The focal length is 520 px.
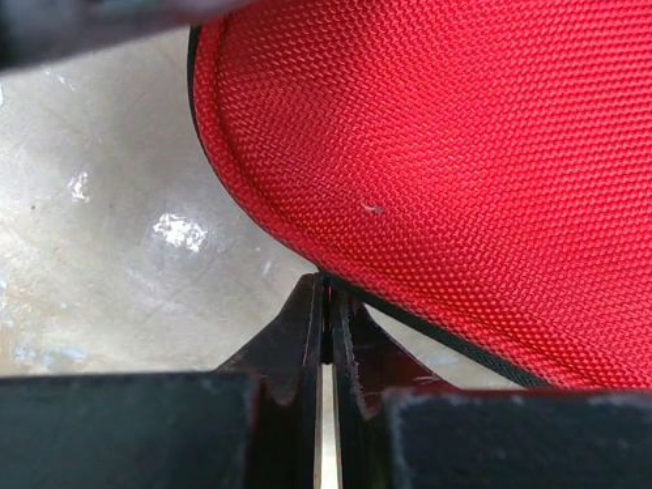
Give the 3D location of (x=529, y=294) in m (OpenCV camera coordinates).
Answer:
(0.047, 0.011, 0.117)

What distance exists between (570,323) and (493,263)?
2.3 cm

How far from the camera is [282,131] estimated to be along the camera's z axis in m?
0.11

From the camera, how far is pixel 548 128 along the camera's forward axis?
117mm

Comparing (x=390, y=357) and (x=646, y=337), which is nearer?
(x=390, y=357)

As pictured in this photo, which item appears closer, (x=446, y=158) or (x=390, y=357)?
(x=390, y=357)

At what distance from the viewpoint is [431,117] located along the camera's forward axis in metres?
0.12

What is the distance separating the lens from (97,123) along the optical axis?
0.19 metres

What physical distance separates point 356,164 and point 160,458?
0.09 m

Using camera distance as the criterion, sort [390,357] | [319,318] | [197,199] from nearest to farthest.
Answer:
[390,357], [319,318], [197,199]

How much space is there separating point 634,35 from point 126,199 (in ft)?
0.56

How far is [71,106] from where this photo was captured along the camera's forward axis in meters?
0.19

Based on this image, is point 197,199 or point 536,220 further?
point 197,199

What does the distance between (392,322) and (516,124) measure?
0.11 m

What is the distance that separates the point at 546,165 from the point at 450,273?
0.112ft

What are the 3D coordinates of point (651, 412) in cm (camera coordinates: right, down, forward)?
(2.1, 1.1, 3.2)

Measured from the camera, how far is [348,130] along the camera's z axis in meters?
0.11

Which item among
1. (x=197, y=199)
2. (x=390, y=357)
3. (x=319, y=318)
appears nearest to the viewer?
(x=390, y=357)

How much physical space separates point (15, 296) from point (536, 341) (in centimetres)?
19.0

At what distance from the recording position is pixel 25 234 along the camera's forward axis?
19.8cm

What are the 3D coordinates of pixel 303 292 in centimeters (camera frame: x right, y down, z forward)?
(-0.5, 1.1, 12.6)

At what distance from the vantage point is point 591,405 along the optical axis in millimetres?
33

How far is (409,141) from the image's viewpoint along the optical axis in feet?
0.38
